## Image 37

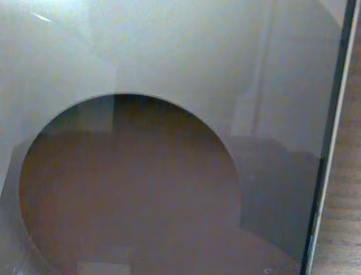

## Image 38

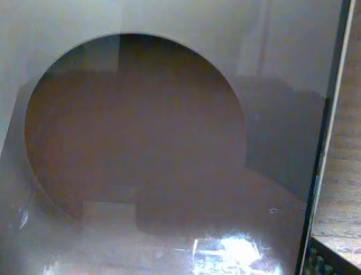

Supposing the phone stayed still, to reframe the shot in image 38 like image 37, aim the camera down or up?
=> Up.
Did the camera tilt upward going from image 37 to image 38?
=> No.
